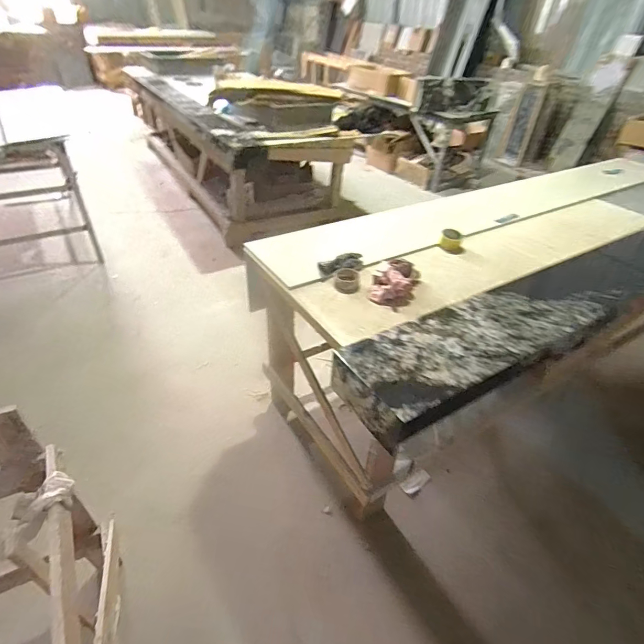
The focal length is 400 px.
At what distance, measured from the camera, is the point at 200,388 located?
1980 mm

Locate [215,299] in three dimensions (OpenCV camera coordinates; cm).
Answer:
(-66.4, -13.7, 249.8)

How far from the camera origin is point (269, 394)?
1.867 metres

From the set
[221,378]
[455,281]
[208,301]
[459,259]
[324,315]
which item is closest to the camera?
[324,315]

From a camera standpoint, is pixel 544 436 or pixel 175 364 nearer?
pixel 544 436

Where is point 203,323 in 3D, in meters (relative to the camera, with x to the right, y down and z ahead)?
(-0.691, 0.011, 2.330)

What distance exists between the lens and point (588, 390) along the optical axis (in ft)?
5.521

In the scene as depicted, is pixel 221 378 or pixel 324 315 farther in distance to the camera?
pixel 221 378

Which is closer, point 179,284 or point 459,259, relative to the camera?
point 459,259

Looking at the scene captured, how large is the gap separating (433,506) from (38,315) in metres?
2.240

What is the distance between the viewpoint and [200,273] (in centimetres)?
273.4

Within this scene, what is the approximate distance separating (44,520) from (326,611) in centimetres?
85.4

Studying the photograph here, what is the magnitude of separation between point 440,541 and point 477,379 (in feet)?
2.760

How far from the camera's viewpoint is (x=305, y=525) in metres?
1.412

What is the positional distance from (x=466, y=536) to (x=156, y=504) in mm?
1174

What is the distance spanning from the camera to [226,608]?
1.226m

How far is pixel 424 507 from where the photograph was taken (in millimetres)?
1517

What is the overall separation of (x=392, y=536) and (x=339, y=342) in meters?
0.901

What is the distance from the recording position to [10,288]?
230.5 centimetres

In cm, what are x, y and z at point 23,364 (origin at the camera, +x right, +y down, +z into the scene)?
(-145.3, 21.1, 194.9)

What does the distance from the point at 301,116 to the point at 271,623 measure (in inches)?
104.69

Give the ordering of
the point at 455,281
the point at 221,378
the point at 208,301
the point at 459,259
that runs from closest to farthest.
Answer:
the point at 455,281 → the point at 459,259 → the point at 221,378 → the point at 208,301

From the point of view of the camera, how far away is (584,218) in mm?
1813
